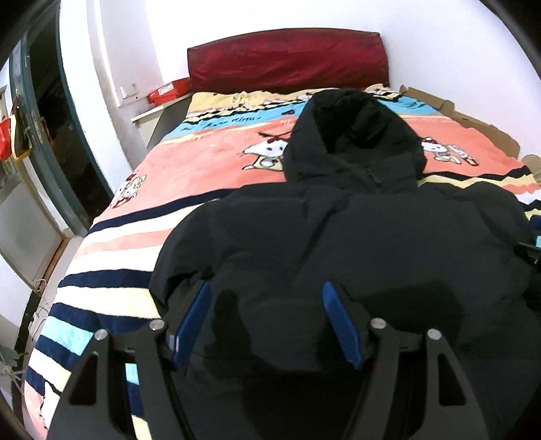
the point at (151, 83) z distance from camera (inches): 42.2
camera-to-point at (389, 149) distance (inches): 15.3
straight-line distance the point at (196, 56) to the point at (389, 149) (inches): 57.4
depth reading for the point at (105, 282) (inches): 10.3
the point at (331, 60) z-depth (inches): 40.8
the point at (111, 278) distance from viewpoint (inches): 10.4
direct distance the point at (105, 282)–the point at (282, 310) (inches): 12.5
range to the point at (196, 56) (inches): 40.7
